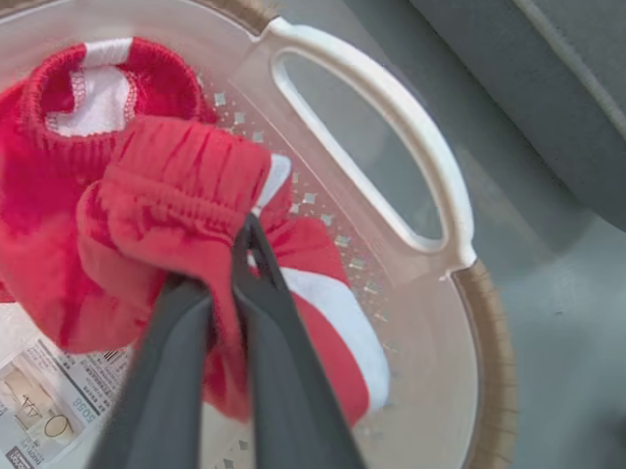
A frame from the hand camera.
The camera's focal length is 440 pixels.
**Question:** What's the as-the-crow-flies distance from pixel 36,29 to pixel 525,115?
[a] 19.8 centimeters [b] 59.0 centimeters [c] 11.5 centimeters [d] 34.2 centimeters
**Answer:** d

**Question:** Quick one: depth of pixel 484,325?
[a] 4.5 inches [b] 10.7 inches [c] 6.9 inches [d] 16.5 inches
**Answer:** c

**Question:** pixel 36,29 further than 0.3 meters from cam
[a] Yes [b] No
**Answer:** b

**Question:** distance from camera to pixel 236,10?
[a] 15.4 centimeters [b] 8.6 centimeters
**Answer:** a

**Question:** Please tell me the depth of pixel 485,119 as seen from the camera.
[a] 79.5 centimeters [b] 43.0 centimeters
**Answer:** b

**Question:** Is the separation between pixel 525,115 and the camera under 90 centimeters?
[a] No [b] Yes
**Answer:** b

